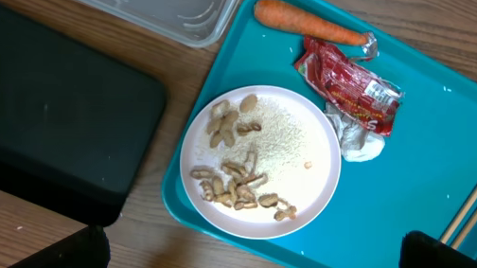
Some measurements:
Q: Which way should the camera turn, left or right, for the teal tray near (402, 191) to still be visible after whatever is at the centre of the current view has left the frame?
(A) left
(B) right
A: (B)
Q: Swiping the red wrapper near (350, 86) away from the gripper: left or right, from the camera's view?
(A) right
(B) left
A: (A)
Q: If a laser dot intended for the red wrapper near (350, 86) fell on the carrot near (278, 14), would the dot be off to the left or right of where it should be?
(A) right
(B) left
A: (B)
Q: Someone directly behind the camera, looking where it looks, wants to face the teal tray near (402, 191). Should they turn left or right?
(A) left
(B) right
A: (B)
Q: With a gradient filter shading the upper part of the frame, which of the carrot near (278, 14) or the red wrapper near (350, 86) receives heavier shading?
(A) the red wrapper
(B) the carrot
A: (B)
